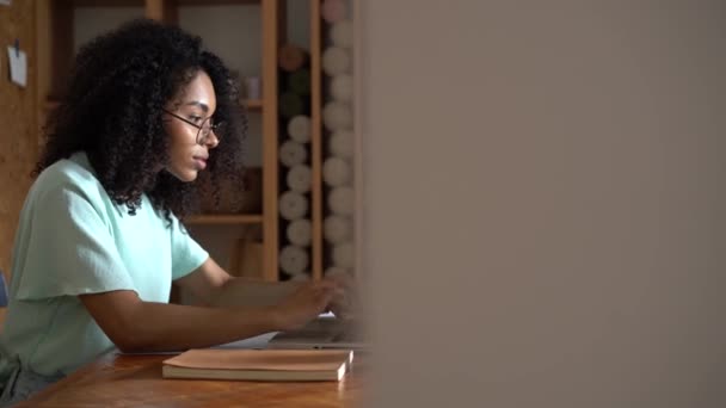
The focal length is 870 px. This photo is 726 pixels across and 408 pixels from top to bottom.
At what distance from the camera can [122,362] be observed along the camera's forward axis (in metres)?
1.19

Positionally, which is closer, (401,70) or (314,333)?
(401,70)

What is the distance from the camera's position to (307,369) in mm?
1000

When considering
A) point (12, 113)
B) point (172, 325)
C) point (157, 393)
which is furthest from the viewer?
point (12, 113)

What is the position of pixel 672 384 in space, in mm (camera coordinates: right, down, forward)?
(79, 46, 221)

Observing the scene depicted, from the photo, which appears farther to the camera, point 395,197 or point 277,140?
point 277,140

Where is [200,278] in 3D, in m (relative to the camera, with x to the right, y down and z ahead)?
(-0.37, 0.17, 1.99)

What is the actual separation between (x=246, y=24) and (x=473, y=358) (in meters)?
3.07

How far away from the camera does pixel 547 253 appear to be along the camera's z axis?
8.5 inches

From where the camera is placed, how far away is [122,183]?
157 centimetres

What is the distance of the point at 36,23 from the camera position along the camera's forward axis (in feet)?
9.76

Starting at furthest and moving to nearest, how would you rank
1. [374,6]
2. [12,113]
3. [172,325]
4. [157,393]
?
1. [12,113]
2. [172,325]
3. [157,393]
4. [374,6]

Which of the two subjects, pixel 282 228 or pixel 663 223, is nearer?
pixel 663 223

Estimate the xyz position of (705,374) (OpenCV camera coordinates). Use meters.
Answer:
(0.09, 0.04, 0.22)

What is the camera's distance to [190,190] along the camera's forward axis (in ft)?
6.26

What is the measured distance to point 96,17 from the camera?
320 cm

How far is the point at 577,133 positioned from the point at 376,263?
0.06 m

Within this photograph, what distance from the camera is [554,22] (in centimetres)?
21

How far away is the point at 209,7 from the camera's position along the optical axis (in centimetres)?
319

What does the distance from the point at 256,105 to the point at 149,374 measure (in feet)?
6.23

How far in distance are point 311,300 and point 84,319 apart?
0.38 meters

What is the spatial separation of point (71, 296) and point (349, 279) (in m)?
1.30

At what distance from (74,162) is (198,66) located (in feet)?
1.22
